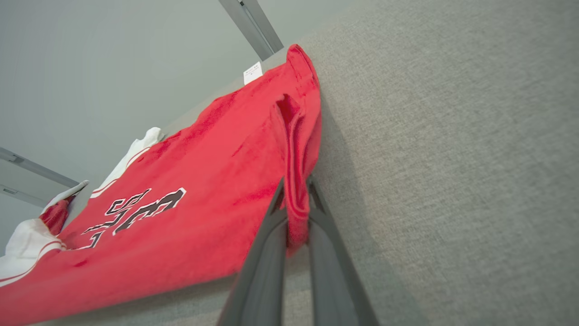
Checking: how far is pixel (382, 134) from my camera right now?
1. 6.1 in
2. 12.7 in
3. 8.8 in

1. 6.1 in

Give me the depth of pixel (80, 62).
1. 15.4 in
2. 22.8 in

2. 22.8 in

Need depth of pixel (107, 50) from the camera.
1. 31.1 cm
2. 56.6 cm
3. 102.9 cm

2. 56.6 cm

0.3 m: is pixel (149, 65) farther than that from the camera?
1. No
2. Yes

2. Yes

